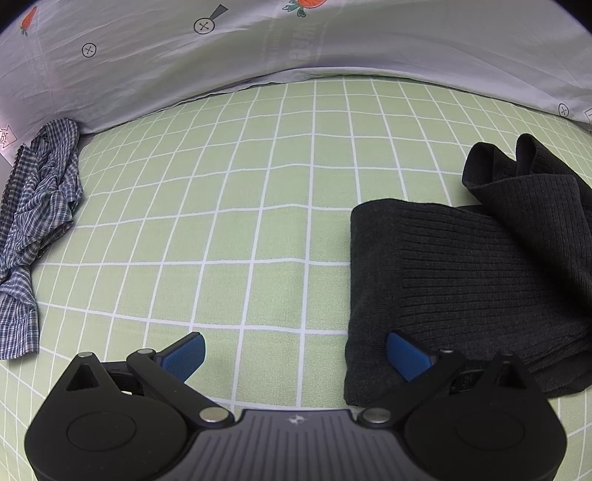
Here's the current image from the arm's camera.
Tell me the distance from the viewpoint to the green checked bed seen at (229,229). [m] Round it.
0.21m
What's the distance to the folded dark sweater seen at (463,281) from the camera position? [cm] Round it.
15cm
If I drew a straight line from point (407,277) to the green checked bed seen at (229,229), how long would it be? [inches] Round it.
5in
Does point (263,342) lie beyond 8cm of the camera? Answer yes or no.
yes
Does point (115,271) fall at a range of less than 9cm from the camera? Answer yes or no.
no
